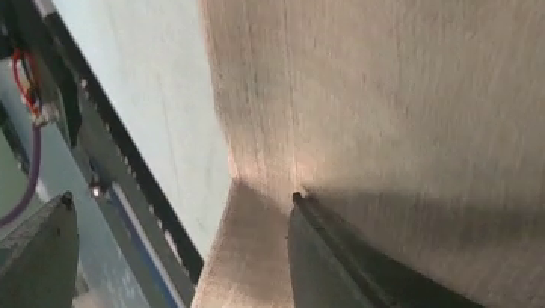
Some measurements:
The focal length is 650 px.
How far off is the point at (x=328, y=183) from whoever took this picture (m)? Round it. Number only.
0.14

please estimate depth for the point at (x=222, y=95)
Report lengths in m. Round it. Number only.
0.15

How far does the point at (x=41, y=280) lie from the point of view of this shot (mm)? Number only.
106

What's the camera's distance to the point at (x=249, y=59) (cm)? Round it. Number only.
14

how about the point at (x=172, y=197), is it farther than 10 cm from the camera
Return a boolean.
True

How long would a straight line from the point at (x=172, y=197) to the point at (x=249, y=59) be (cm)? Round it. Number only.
13

